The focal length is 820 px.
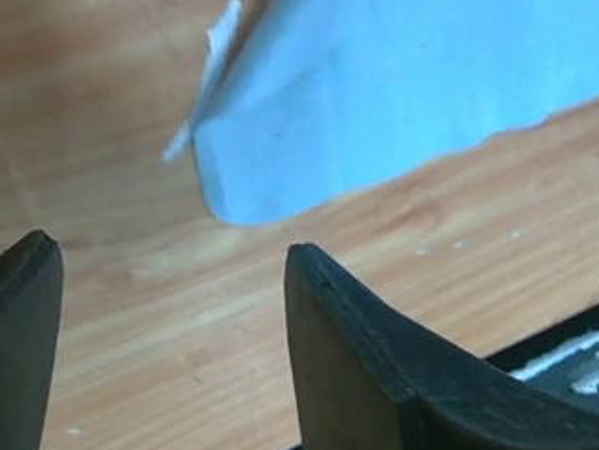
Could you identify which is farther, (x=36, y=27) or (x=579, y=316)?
(x=579, y=316)

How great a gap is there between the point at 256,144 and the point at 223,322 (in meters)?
0.04

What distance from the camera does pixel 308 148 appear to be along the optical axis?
173mm

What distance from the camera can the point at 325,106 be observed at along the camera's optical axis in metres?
0.17

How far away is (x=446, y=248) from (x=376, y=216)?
0.085 feet

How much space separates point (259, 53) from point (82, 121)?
1.44 inches

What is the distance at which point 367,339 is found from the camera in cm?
10.2

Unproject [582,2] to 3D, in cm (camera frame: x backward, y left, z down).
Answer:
(-18.7, -6.2, -4.9)

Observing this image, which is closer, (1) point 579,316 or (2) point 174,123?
(2) point 174,123

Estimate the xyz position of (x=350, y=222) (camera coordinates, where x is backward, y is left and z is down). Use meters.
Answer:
(-0.190, -0.011, -0.001)

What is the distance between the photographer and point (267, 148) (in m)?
0.17

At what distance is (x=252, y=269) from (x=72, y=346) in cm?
4.3

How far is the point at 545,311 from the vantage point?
0.24 meters

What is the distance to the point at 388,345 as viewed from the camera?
0.10 metres

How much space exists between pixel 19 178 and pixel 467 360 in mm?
88

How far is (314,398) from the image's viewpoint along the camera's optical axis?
12.0cm

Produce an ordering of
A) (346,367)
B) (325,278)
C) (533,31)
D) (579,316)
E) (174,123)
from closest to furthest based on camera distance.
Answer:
(346,367), (325,278), (174,123), (533,31), (579,316)

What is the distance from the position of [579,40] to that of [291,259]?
0.10 m

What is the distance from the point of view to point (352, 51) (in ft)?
0.54

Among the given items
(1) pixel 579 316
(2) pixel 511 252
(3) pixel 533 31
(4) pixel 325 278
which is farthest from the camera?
(1) pixel 579 316

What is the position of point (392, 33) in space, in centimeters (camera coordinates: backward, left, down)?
(-16.7, -1.8, -3.9)

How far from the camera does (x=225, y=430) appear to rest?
207mm
